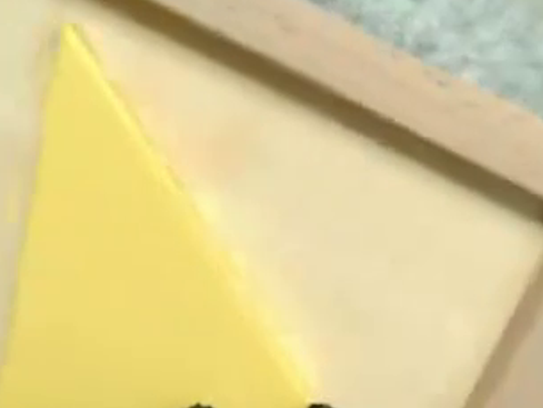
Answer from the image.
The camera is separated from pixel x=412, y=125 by 11.4 cm.
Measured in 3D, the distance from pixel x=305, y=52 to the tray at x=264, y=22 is 0.7 cm.
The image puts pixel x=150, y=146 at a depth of 11.8 cm.
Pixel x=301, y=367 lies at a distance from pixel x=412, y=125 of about 4.0 cm.
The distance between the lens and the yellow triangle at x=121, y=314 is 11.8 cm.
